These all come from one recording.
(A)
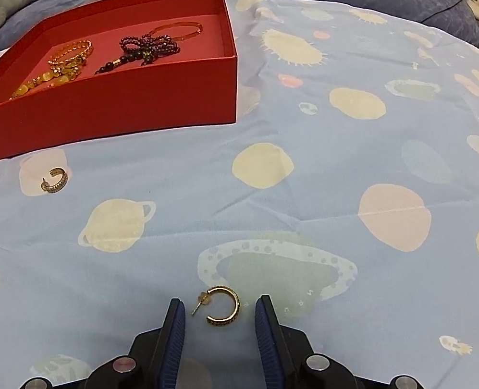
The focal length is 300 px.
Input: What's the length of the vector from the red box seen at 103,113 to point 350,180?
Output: 156 mm
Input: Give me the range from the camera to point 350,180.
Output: 166 mm
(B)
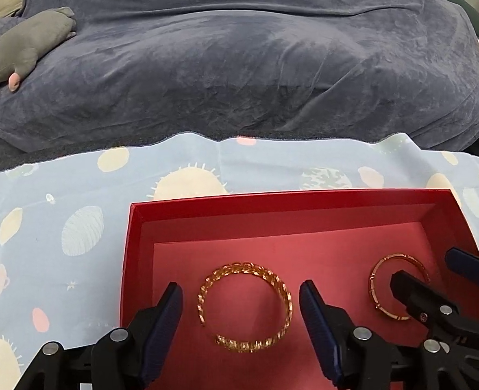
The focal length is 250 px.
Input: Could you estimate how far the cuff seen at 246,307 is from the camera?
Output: 146 mm
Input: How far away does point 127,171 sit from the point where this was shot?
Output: 212 mm
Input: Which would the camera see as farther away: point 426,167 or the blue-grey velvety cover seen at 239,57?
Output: the blue-grey velvety cover seen at 239,57
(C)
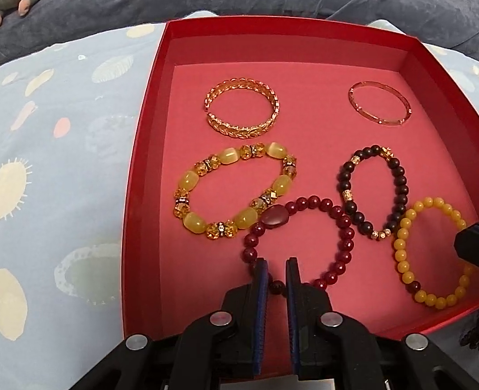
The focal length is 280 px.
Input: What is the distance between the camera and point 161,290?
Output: 137 mm
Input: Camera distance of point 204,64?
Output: 229 mm
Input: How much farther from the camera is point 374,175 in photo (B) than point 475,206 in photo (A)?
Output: 66 mm
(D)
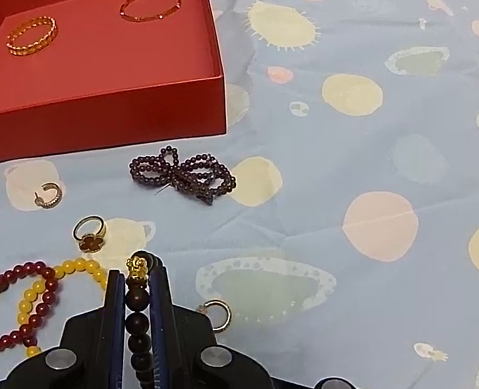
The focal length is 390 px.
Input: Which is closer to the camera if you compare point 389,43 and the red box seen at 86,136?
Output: the red box seen at 86,136
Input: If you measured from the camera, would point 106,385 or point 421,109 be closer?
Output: point 106,385
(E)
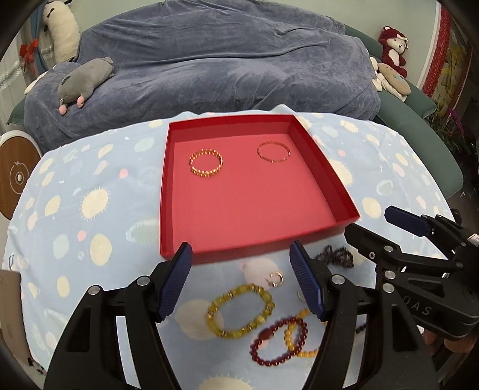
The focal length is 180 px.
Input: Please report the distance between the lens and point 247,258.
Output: 214 mm
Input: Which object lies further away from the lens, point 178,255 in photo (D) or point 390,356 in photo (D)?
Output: point 178,255 in photo (D)
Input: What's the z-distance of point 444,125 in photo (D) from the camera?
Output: 258 mm
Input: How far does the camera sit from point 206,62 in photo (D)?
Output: 294 mm
